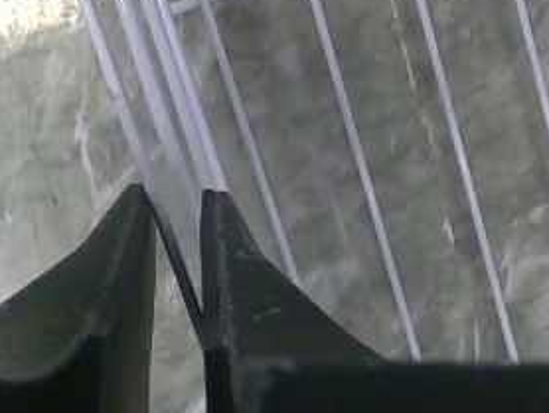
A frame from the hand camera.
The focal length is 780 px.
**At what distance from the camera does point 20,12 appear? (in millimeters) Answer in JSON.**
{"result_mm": 231}

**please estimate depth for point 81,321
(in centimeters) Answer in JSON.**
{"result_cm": 8.4}

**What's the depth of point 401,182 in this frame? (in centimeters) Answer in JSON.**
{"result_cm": 26.7}

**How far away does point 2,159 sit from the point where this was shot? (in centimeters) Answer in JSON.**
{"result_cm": 24.1}

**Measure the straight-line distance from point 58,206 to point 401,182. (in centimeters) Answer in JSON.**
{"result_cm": 11.5}

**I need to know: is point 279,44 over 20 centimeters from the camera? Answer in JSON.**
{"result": true}

